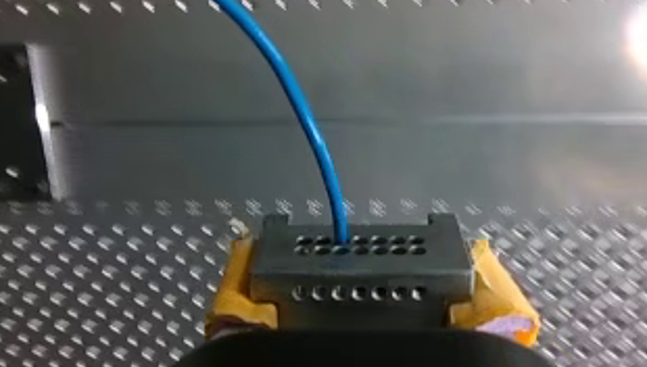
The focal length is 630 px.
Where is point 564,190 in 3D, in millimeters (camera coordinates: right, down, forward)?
(147, 4, 377)

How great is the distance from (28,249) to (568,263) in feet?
1.166

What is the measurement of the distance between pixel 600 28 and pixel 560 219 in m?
0.116

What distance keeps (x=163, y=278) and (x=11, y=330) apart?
12.1 centimetres

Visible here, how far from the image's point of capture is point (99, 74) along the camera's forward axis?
1.298 feet

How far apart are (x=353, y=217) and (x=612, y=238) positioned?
0.160 metres

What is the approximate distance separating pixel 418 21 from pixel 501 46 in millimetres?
51

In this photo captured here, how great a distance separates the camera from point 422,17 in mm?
362

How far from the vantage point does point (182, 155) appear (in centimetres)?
40.4

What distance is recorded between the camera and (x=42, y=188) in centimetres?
41.4

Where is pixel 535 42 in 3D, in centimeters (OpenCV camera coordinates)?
(12.2, -8.1, 35.7)

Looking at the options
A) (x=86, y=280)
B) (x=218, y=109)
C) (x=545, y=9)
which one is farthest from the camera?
(x=86, y=280)

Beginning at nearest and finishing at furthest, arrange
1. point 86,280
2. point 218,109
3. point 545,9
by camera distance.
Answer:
point 545,9, point 218,109, point 86,280

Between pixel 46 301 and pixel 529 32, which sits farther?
pixel 46 301

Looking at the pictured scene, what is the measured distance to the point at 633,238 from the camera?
1.244 ft

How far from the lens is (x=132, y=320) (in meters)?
0.440

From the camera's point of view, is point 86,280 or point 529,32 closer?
point 529,32

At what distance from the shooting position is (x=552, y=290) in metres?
0.395

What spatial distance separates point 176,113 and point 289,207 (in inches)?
3.61

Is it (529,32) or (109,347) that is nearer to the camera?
(529,32)

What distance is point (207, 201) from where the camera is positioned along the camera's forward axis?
0.410 m

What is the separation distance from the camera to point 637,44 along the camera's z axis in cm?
35.0

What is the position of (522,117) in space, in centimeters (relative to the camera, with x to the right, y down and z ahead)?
(11.9, -3.9, 36.9)
